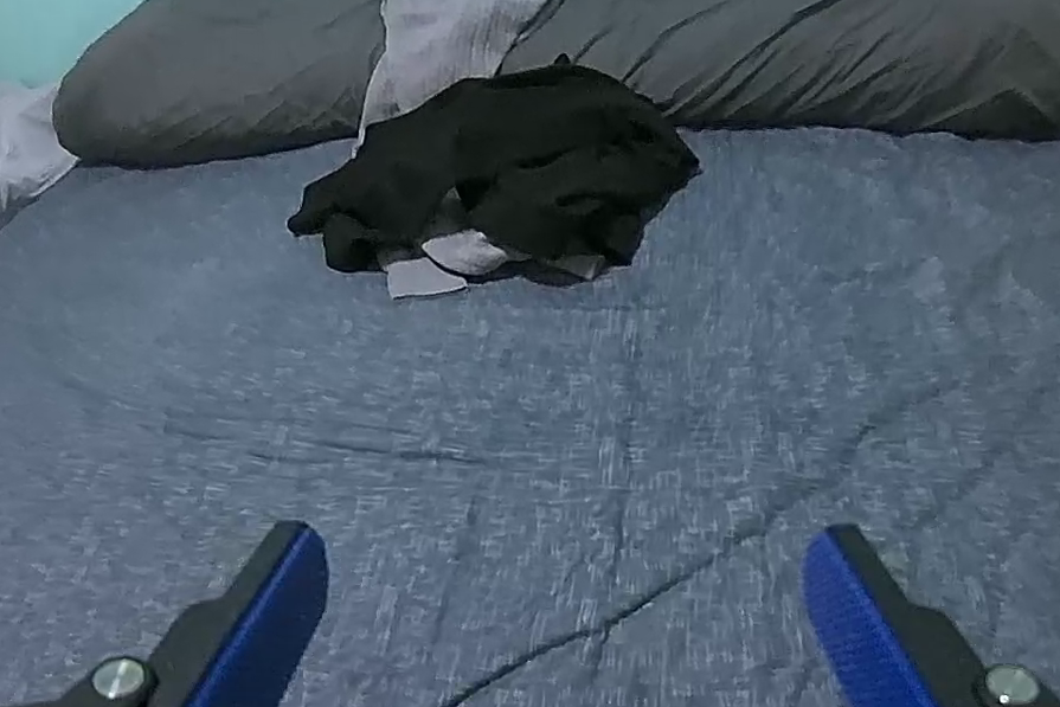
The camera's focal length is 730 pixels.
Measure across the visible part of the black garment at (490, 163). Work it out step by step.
Actual size ≈ 42.8 cm
Edges: (340, 167), (694, 158)
Size in the image = √((694 - 340)² + (167 - 158)²) = 354 px
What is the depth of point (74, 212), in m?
0.973
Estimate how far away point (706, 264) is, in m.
0.743
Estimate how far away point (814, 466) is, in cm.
52.3
